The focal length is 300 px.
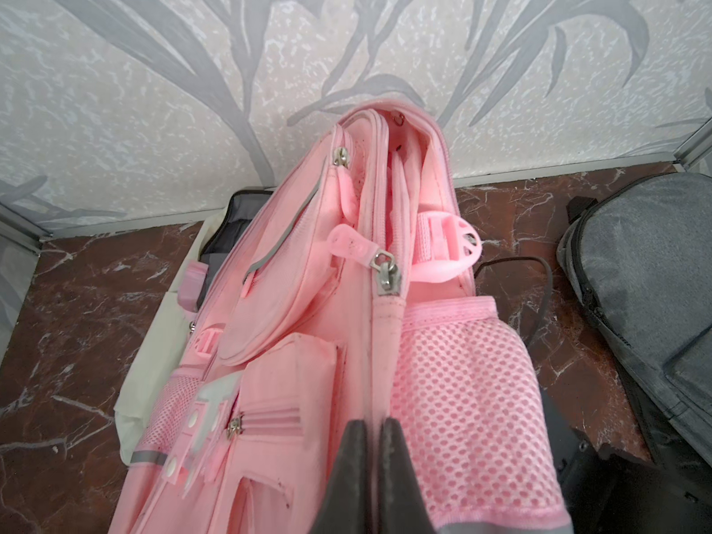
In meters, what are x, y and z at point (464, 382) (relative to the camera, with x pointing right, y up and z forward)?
(0.038, -0.037, 0.101)

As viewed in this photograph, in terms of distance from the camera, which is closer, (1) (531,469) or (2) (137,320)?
(1) (531,469)

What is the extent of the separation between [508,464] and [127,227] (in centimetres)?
60.7

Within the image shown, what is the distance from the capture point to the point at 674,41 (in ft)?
1.258

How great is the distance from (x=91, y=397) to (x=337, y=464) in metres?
0.480

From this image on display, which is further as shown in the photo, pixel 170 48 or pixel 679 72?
pixel 679 72

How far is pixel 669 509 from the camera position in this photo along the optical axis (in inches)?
5.56

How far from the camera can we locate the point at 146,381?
355mm

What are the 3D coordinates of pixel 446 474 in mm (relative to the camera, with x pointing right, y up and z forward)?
(29, -61, 92)

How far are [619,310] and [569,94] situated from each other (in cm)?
30.9

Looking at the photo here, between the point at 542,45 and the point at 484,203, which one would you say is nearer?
the point at 542,45

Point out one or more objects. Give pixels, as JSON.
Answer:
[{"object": "pink backpack", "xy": [300, 370]}, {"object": "zipper slider", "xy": [386, 277]}]

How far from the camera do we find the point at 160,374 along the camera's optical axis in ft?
1.161

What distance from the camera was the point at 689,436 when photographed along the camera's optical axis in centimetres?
33.2

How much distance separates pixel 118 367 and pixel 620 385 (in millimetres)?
671

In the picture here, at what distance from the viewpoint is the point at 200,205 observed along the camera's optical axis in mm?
533

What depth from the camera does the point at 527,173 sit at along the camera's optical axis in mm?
530

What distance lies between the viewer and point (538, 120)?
47.2cm
